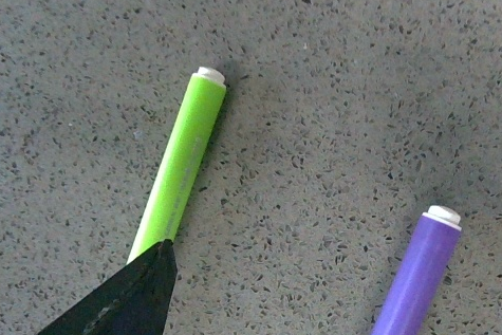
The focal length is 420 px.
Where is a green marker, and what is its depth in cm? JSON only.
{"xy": [206, 90], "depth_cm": 17.1}
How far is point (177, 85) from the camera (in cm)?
18.5
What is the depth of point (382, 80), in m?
0.173
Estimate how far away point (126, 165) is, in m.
0.184
